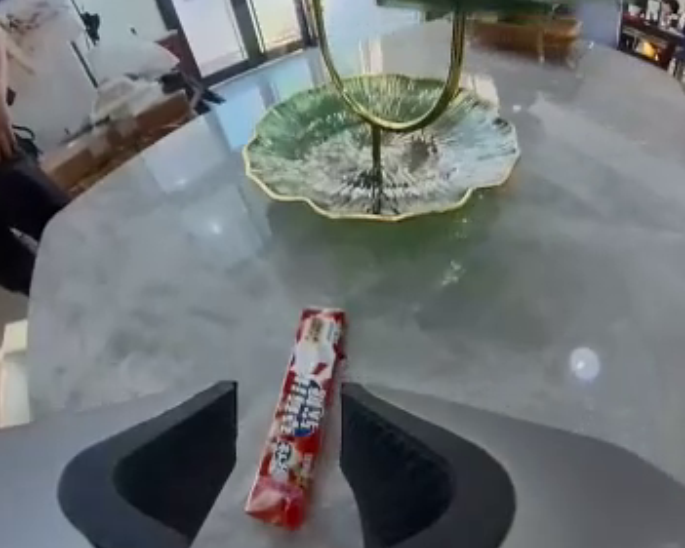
Q1. How far are the surface at (121, 116) and the surface at (551, 215) from each other?
(A) 3858 millimeters
(B) 926 millimeters
(C) 1890 millimeters
A1. C

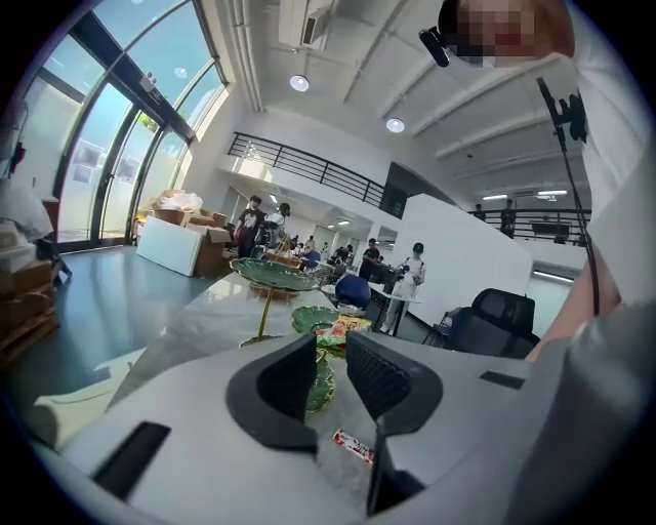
Q2. How far are the surface at (426, 166) and the surface at (465, 264) from each other?
(A) 2109 millimeters
(B) 4577 millimeters
(C) 9933 millimeters
(D) 972 millimeters
A2. B

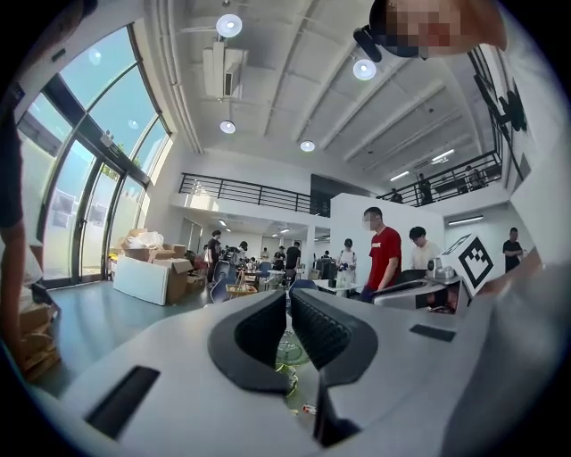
Q3. How far are the surface at (307, 184) and the surface at (346, 112) from each other?
(A) 1193 millimeters
(B) 1999 millimeters
(C) 3347 millimeters
A3. C

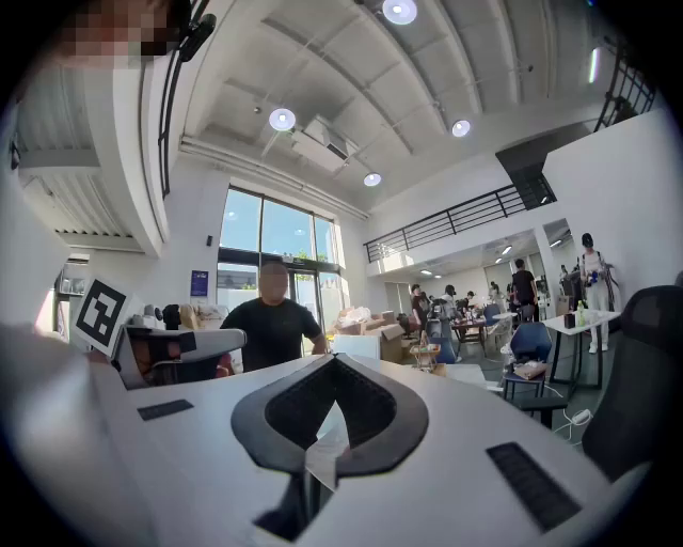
Q4. How far are the surface at (360, 244) and the surface at (323, 157) from each other?
(A) 1928 millimeters
(B) 1189 millimeters
(C) 734 millimeters
(D) 3125 millimeters
A4. D

